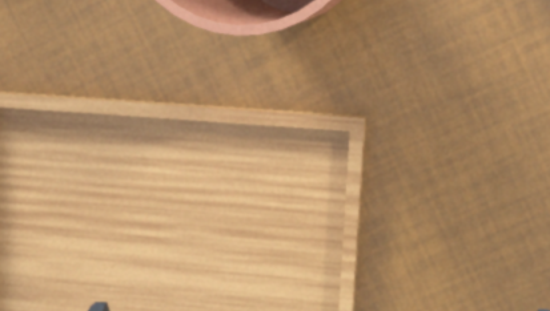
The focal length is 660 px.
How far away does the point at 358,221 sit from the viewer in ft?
0.99

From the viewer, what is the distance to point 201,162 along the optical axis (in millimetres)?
313

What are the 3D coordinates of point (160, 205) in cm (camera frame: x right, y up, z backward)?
(-5.3, -2.3, -31.9)

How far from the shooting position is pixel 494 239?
0.29 m

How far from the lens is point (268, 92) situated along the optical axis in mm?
305

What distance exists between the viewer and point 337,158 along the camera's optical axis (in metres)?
0.30

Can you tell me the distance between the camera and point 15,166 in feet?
1.08

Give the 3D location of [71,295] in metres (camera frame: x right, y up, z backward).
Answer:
(-0.097, -0.068, -0.334)

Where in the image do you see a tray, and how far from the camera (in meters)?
(176, 267), 0.322 meters

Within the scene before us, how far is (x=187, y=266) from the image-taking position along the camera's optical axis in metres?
0.32

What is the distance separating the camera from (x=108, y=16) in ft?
1.03
